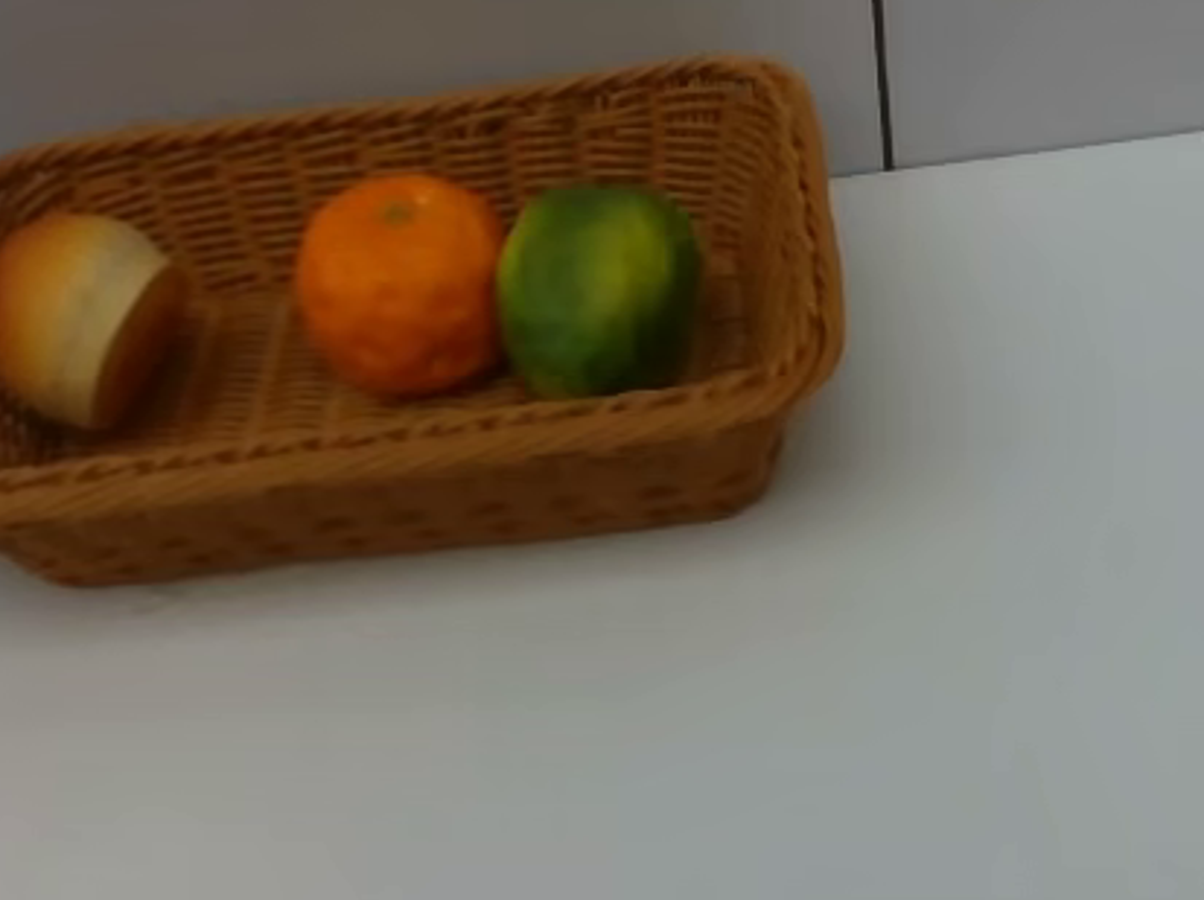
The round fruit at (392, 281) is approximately 2.5 inches in width.
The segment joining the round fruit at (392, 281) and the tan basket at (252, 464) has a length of 3.7 inches.
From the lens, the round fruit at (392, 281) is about 22.3 inches away.
